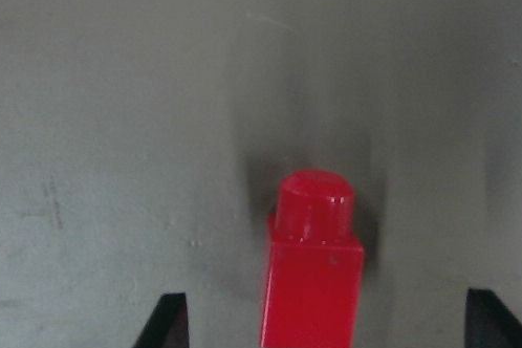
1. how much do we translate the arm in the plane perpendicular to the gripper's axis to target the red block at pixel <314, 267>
left by 0.1 in, then up by 0.5 in
